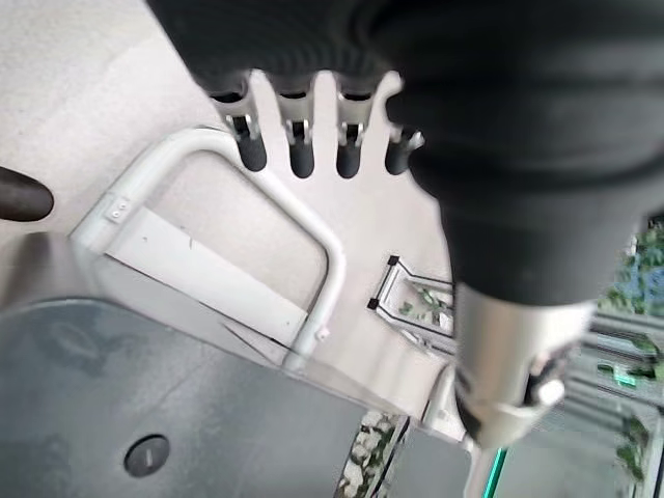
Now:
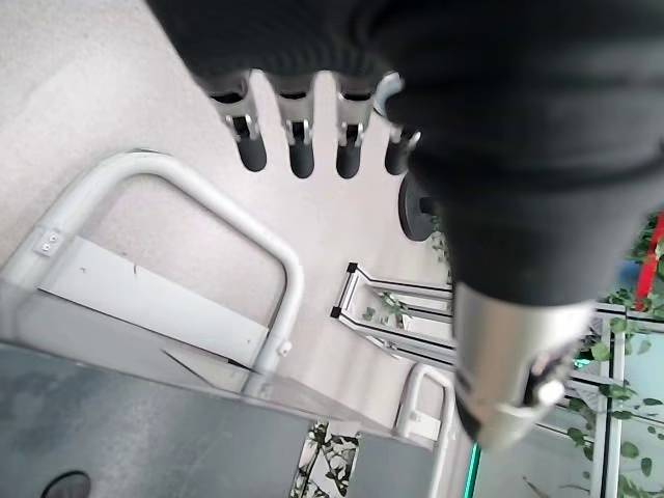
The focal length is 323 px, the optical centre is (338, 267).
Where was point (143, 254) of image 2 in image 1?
[199, 229]
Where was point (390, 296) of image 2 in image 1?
[429, 293]
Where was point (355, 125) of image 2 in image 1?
on the gripper
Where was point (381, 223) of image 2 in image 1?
[426, 217]
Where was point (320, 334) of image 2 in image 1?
[355, 324]
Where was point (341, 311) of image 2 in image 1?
[379, 303]
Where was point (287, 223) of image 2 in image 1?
[334, 210]
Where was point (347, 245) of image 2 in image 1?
[389, 237]
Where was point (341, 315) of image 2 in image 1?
[379, 307]
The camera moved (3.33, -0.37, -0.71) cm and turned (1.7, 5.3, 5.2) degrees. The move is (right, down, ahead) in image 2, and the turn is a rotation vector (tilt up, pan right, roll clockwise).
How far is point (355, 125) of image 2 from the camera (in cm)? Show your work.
In image 1: it moves with the camera, so can't triangulate
Estimated depth ≈ 15.4 cm
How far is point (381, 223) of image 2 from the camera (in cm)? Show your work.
In image 1: (426, 217)
Lens distortion: small
Corrected for the turn = (426, 217) rotated by (-1.7, -5.3, -5.2) degrees = (390, 221)
Parallax in x = 390 - 381 = 9 px, too small to triangulate
Estimated depth ≈ 122.8 cm
